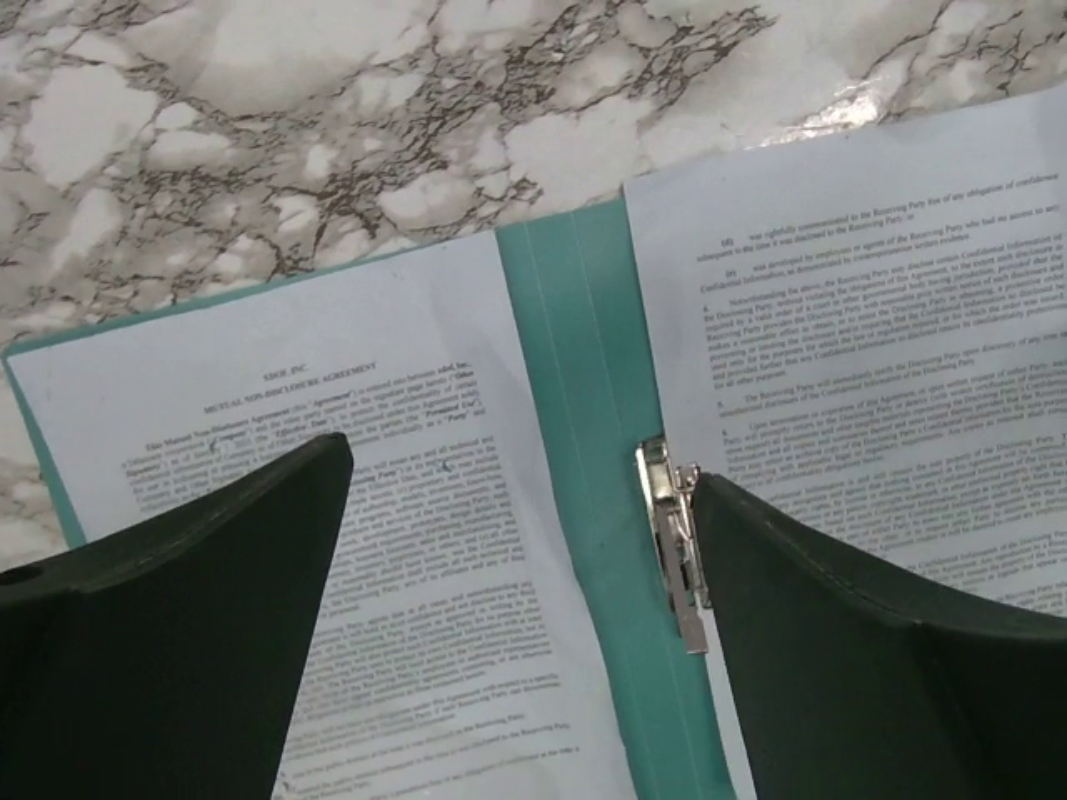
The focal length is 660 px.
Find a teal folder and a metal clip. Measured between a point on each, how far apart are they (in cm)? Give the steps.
Teal folder: at (569, 262), depth ≈ 28.4 cm
Metal clip: at (669, 487), depth ≈ 29.6 cm
Gap across the image ≈ 10.9 cm
Depth gap = 29.6 − 28.4 = 1.2 cm
Straight-line distance = √(gap across the image² + depth gap²) = √(10.9² + 1.2²) = 11.0 cm
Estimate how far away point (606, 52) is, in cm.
27.4
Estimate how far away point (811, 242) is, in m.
0.286
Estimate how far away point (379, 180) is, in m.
0.276
